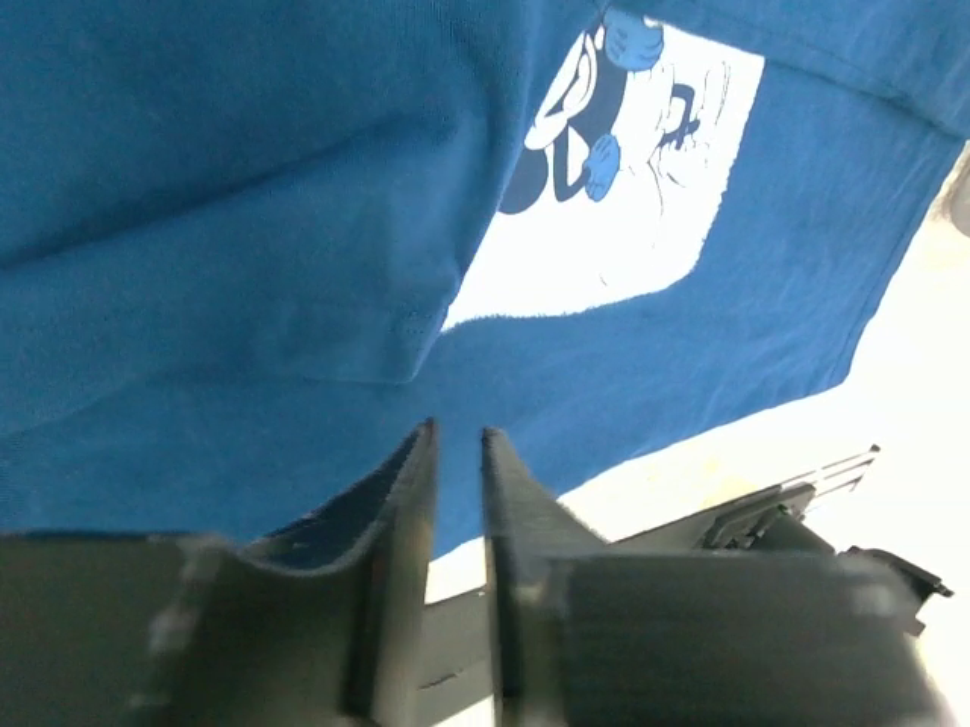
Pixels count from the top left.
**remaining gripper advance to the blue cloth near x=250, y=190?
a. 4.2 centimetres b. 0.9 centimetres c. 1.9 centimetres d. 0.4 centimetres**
a.

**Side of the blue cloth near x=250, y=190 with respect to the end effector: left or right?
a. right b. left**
b.

